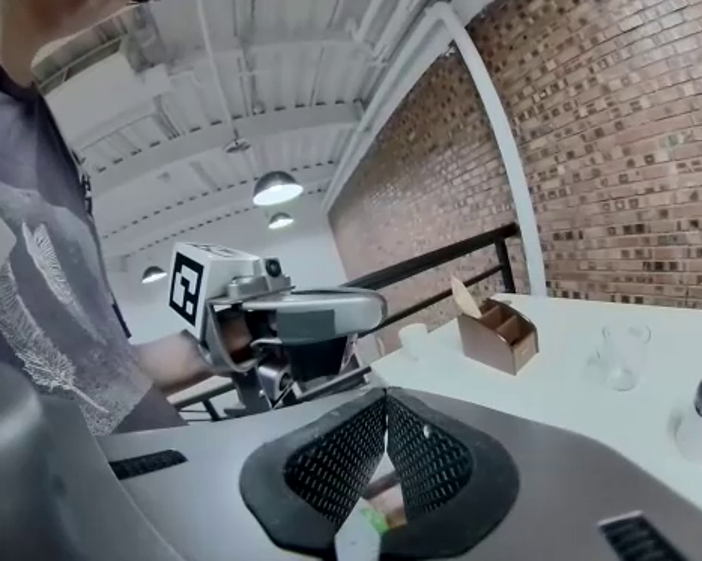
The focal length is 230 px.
- Tell me: the spot at (343, 333) or the spot at (547, 247), which is nearer the camera?
= spot at (343, 333)
- Tell me: the spot at (200, 345) or the spot at (478, 103), which is nearer the camera?
= spot at (200, 345)
- Tell me: the spot at (211, 106) or the spot at (218, 349), which is nearer the camera?
= spot at (218, 349)
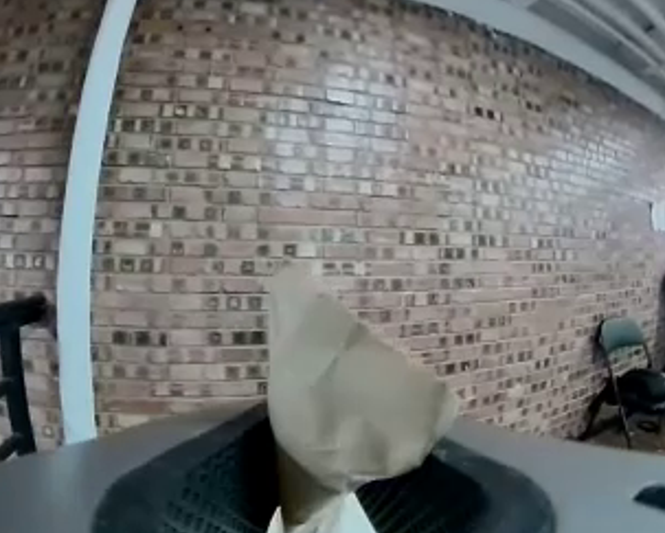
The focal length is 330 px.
- Tell me: the spot at (354, 12) or the spot at (595, 424), which is nearer the camera?
= spot at (354, 12)
- Tell me: the spot at (231, 365) or the spot at (385, 321), which is nearer the camera?
= spot at (231, 365)
- Tell me: the spot at (499, 310) or the spot at (317, 27), which is nearer the camera?
= spot at (317, 27)
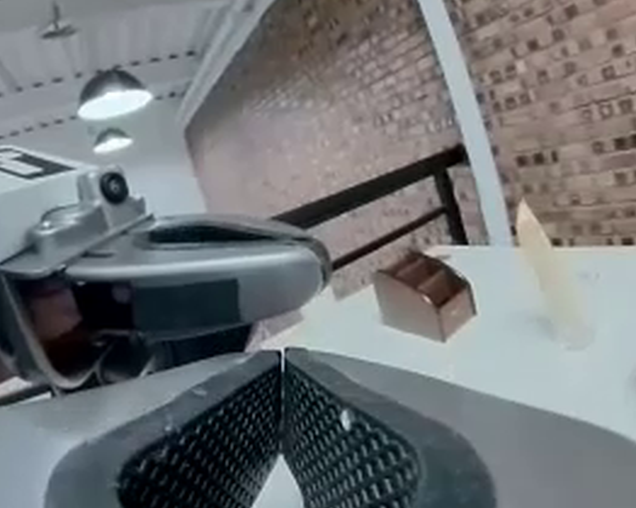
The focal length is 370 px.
- Tell me: the spot at (581, 365) or the spot at (137, 27), which is nearer the camera?
= spot at (581, 365)
- Tell me: the spot at (394, 105) or the spot at (253, 98), which is nearer the camera?
= spot at (394, 105)
- Tell me: the spot at (387, 6) or the spot at (132, 268), which is nearer the camera?
= spot at (132, 268)
